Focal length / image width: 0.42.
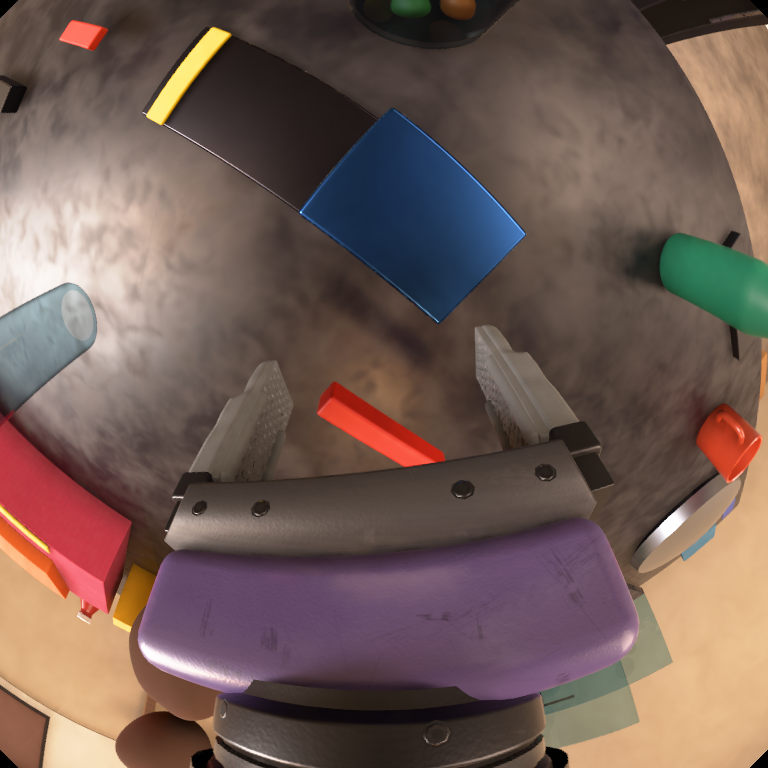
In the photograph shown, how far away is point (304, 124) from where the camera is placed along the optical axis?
0.147m

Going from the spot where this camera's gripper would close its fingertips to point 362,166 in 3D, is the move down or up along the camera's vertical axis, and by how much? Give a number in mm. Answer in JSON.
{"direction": "up", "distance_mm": 77}

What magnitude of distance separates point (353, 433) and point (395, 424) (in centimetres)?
2.8

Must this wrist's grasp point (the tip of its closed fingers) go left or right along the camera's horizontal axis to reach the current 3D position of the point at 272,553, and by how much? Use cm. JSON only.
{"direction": "left", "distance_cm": 1.9}

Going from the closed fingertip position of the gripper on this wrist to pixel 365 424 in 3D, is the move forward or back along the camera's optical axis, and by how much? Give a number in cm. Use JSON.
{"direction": "forward", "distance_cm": 1.9}

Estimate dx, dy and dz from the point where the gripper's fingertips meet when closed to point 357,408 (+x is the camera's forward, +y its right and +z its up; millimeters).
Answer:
(19, -11, -21)

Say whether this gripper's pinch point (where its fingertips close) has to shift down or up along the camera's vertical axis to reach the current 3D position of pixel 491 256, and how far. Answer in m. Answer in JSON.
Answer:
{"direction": "up", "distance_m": 0.047}

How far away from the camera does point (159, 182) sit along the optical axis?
0.511 ft

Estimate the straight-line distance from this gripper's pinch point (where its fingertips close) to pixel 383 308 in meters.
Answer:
0.079

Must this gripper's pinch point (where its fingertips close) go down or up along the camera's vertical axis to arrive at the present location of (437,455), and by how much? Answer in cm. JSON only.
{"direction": "down", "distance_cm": 5.4}

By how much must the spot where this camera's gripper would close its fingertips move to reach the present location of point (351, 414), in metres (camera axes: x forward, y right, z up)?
(0.015, -0.014, -0.024)

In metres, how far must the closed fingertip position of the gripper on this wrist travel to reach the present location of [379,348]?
0.083

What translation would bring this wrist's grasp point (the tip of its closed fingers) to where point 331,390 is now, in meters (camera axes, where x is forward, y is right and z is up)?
(0.016, -0.025, -0.011)

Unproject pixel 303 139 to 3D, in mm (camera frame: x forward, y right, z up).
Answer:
(152, -49, 150)

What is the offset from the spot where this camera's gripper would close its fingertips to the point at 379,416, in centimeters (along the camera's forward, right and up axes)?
(3.0, 0.0, -2.7)

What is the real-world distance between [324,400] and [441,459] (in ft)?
0.278

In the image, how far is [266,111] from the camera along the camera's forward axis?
0.456 feet

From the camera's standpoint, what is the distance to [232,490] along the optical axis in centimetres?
6.8

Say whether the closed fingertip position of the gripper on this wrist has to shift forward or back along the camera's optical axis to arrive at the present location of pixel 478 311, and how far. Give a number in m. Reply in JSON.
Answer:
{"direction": "forward", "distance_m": 0.069}

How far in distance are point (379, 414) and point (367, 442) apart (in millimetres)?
18
